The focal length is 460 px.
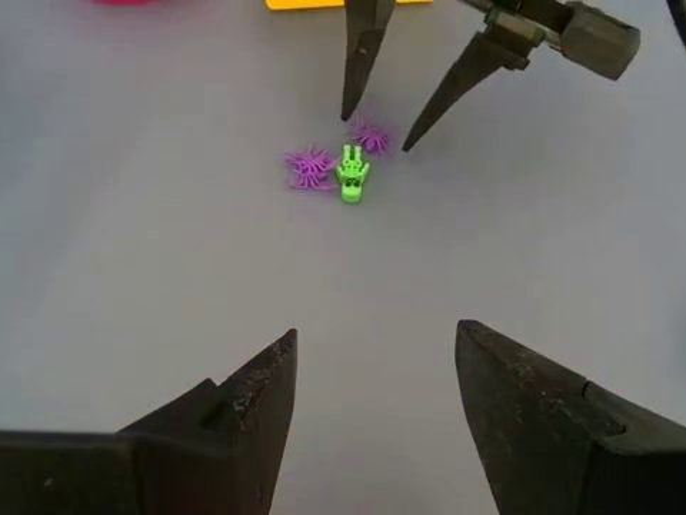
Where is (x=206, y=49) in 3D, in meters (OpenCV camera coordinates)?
(-0.090, -0.137, 0.300)

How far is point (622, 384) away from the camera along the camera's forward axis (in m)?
0.247

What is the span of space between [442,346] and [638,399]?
10.6cm

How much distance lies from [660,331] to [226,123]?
27.6 centimetres

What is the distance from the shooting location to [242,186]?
264 mm

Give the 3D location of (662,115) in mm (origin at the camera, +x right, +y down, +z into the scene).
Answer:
(221, -99, 329)

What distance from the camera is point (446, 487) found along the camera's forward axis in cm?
21.5

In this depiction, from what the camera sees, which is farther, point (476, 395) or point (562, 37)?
point (562, 37)

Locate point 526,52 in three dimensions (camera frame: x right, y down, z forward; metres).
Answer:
(0.084, -0.094, 0.216)

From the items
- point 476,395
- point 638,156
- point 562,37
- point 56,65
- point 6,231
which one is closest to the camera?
point 476,395

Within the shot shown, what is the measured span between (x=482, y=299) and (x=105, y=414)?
0.198 meters

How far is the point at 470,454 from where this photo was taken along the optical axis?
0.730ft

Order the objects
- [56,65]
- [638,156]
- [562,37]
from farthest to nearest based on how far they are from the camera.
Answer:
[638,156]
[56,65]
[562,37]

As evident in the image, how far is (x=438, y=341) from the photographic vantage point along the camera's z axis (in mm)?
243

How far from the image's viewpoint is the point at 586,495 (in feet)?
0.201

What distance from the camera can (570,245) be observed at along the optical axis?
276 millimetres

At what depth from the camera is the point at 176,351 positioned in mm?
223

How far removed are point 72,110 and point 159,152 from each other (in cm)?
6.1

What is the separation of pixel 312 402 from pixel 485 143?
0.632ft

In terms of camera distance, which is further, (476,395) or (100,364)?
(100,364)

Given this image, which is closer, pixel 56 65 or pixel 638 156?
pixel 56 65

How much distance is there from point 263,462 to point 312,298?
0.170 meters

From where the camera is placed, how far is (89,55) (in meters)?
0.286
